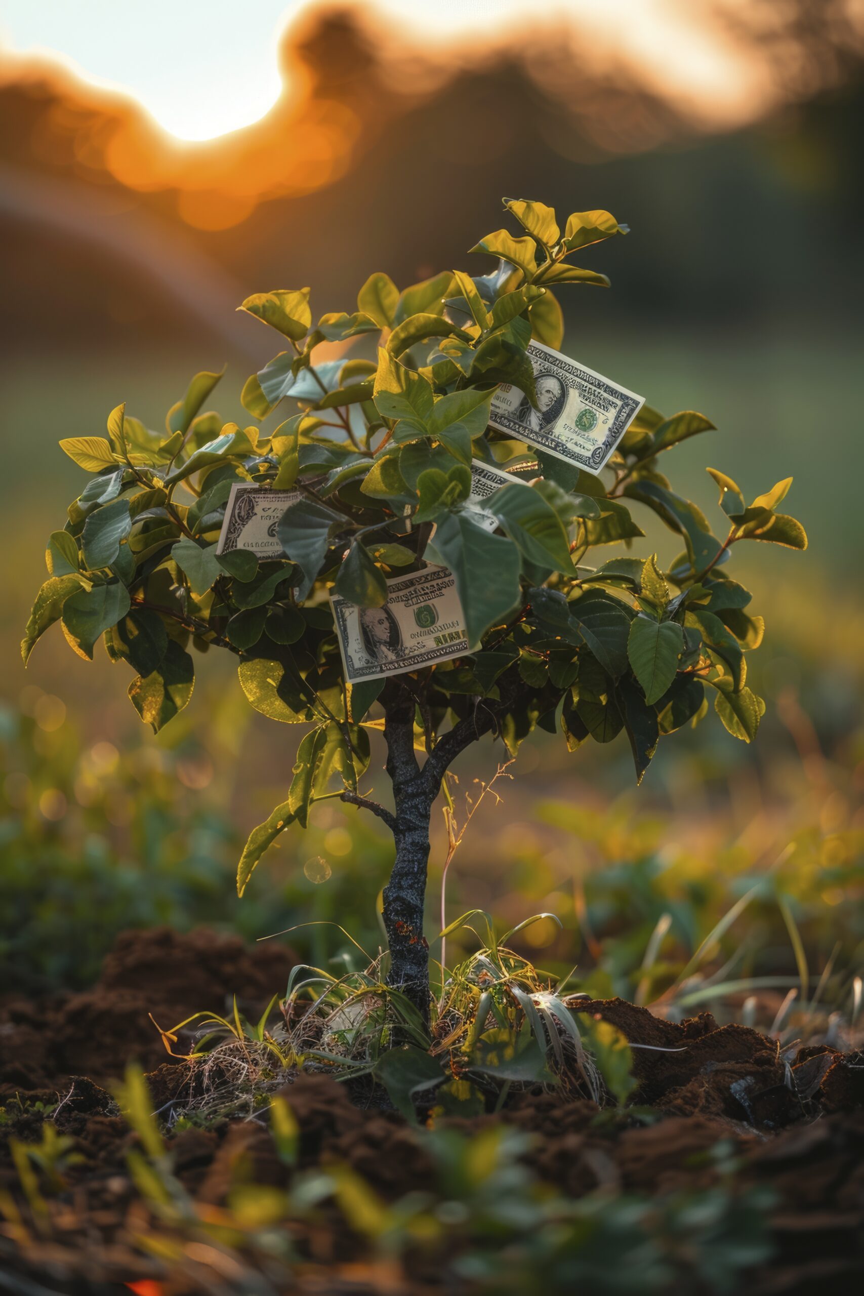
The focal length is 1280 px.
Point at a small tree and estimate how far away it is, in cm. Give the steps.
Pixel: (385, 530)
Edge pixels: (54, 537), (799, 543)
Size in pixels = √((799 - 54)² + (543 - 537)²) = 745 px
True size ≈ 76.0 cm
Depth = focal length · true size / size in pixels = 1280 · 76.0 / 745 = 130.6 cm
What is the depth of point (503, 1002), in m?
1.406
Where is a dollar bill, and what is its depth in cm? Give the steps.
Pixel: (566, 410)
Edge pixels: (496, 392), (627, 427)
Size in pixels = √((627 - 496)² + (427 - 392)²) = 136 px
True size ≈ 13.7 cm
Depth = focal length · true size / size in pixels = 1280 · 13.7 / 136 = 128.9 cm
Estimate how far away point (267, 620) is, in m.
1.296
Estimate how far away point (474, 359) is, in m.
1.230
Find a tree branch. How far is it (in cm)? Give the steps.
Pixel: (471, 730)
Edge pixels: (424, 776), (521, 681)
Size in pixels = √((521 - 424)² + (776 - 681)²) = 136 px
True size ≈ 15.0 cm
Depth = focal length · true size / size in pixels = 1280 · 15.0 / 136 = 141.2 cm
